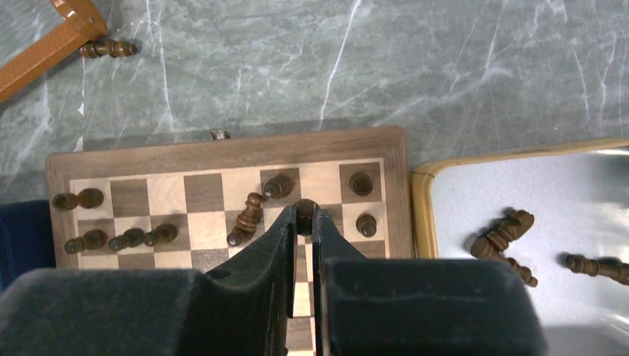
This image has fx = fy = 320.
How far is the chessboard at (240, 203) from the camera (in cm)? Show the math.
Actual size ≈ 28.6 cm
Opposite edges: (52, 217), (406, 192)
Apparent size = √((406 - 52)² + (217 - 192)²) = 355 px
Depth = focal length × actual size / apparent size = 320 × 28.6 / 355 = 25.8 cm
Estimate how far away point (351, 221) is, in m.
0.249
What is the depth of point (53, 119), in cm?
28.2
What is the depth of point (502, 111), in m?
0.264
